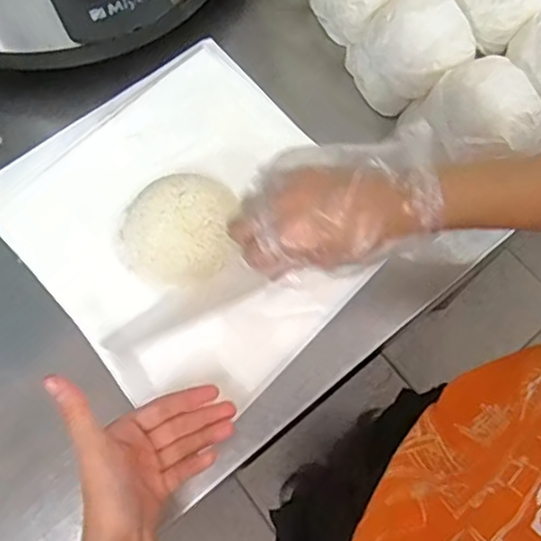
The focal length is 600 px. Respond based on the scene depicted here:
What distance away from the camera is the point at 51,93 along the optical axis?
1.905 ft

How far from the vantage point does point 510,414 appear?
338mm

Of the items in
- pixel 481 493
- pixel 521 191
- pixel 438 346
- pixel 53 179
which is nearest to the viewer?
pixel 481 493

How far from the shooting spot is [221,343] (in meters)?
0.48

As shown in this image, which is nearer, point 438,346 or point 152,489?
point 152,489

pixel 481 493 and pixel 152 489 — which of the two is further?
pixel 152 489

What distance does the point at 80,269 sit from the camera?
20.06 inches

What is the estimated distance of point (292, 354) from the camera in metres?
0.48

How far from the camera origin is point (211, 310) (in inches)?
18.77

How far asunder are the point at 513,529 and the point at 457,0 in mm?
418

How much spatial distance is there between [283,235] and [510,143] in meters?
0.21

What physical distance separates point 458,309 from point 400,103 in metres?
0.88

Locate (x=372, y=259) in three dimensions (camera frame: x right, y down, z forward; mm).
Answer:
(64, -7, 371)

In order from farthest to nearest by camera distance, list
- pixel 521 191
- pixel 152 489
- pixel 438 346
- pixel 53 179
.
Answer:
pixel 438 346, pixel 53 179, pixel 152 489, pixel 521 191

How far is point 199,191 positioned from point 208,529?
907mm

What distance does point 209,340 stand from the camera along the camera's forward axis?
47.5 centimetres

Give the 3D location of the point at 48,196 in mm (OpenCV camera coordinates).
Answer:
(-191, -66, 523)

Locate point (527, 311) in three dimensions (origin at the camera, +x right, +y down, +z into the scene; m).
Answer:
(0.566, 0.089, 1.292)

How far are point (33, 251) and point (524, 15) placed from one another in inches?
17.63

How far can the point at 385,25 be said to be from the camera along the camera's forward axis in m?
0.47

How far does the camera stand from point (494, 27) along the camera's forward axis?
0.47 m

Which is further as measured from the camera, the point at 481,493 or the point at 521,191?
the point at 521,191

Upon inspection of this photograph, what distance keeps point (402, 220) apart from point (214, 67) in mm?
291
